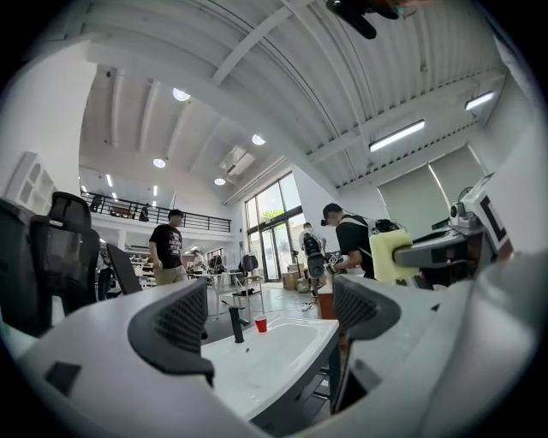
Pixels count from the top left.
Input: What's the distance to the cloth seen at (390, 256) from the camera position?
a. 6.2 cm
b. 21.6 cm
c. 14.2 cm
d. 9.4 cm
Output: c
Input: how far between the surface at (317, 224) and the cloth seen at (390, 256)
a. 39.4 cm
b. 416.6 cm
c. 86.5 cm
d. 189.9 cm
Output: b
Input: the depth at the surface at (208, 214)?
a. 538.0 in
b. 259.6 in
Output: b
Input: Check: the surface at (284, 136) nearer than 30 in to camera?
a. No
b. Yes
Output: a
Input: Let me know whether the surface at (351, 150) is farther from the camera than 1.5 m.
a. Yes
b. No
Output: a
